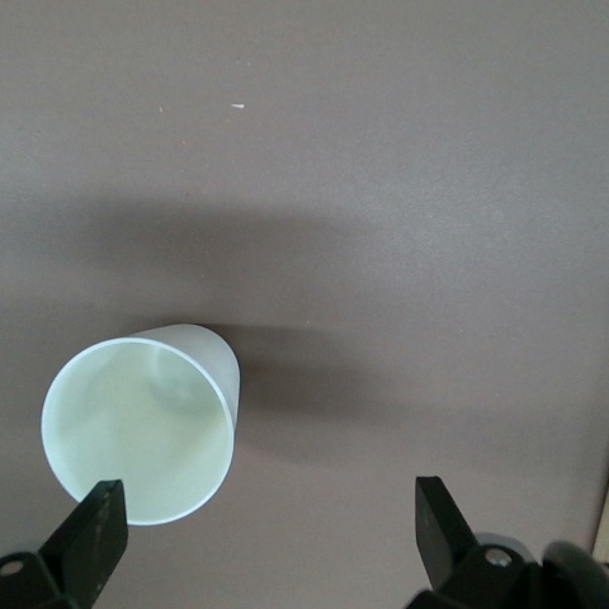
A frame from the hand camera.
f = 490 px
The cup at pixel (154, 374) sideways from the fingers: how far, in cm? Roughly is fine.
left 7

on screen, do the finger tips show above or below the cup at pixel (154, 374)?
below

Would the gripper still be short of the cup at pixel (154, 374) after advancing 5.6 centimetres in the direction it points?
yep

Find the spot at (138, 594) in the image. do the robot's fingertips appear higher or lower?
higher

